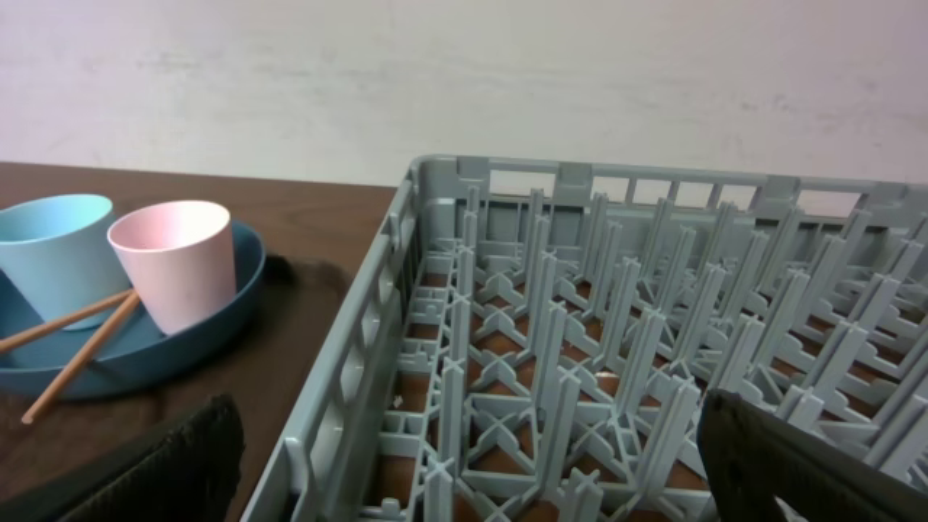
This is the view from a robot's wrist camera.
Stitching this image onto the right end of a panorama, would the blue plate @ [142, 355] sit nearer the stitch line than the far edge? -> Yes
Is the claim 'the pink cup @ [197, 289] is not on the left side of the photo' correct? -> No
